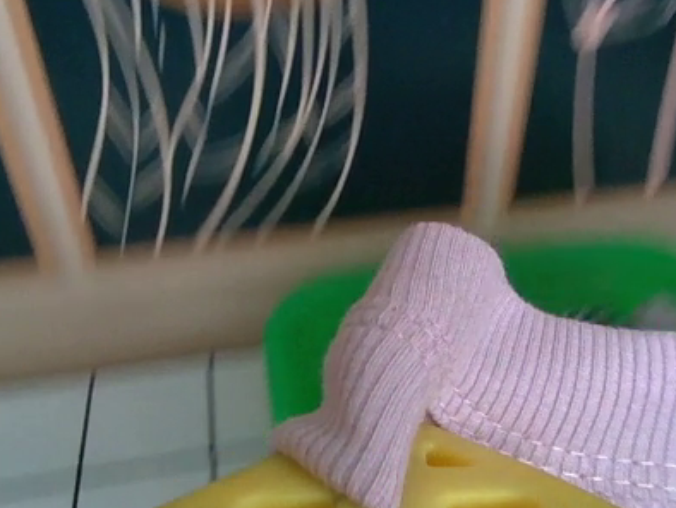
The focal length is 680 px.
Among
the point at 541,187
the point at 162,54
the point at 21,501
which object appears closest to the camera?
the point at 162,54

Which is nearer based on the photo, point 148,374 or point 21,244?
point 21,244

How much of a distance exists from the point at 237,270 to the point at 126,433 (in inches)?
6.12

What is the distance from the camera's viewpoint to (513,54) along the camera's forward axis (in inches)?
19.70

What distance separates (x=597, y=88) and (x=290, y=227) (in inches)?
10.81

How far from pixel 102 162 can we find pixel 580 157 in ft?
1.276

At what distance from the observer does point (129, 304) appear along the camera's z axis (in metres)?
0.578

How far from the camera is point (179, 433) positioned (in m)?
0.555

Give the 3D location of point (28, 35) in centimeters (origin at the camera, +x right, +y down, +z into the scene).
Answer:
(-19.8, -14.0, 43.4)

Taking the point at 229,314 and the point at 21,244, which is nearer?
the point at 21,244

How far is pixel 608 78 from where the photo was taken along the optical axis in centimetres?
52.8

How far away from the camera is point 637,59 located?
1.714ft

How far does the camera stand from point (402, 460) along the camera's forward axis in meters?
0.078

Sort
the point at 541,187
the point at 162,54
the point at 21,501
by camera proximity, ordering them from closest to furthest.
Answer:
the point at 162,54
the point at 21,501
the point at 541,187

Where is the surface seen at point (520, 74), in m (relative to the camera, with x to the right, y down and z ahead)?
(0.142, -0.139, 0.513)

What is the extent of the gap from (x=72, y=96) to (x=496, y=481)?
1.500 ft

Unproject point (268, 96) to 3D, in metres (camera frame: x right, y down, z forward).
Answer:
(-0.050, -0.114, 0.489)

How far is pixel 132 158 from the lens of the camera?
0.502 metres

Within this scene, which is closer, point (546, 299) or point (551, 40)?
point (551, 40)

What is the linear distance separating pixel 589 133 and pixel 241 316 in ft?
1.111

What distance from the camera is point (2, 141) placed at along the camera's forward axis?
1.561ft

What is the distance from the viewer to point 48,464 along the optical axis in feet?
1.760
